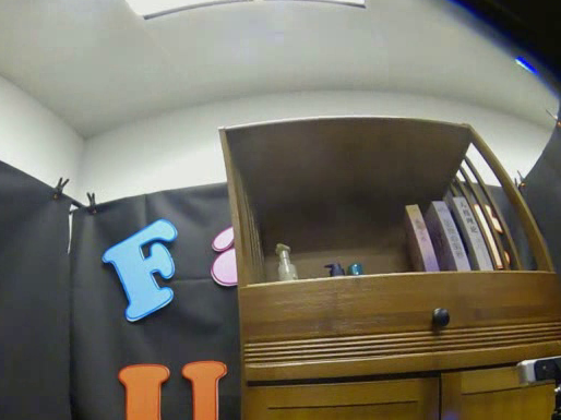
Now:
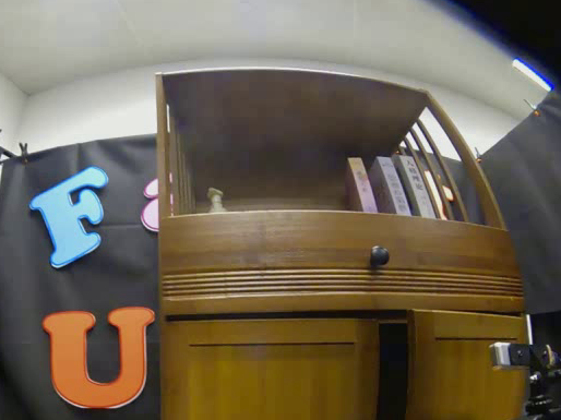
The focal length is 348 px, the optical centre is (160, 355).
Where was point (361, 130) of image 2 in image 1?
[414, 171]
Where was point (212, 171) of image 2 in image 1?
[278, 226]
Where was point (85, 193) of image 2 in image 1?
[156, 247]
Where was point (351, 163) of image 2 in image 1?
[409, 210]
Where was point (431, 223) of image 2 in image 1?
[487, 276]
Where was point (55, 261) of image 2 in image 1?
[129, 315]
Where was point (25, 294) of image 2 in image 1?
[101, 346]
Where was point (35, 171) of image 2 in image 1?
[104, 223]
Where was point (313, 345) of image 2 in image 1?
[380, 405]
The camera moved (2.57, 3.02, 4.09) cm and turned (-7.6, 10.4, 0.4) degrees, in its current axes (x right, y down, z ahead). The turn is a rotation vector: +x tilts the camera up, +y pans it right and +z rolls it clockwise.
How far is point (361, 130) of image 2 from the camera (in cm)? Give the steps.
Same point in image 1: (414, 171)
Lens distortion: too large to triangulate
Depth by eye ≈ 54.7 cm
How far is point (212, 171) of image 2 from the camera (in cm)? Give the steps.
Same point in image 1: (278, 226)
Lens distortion: too large to triangulate
Depth by eye ≈ 77.0 cm
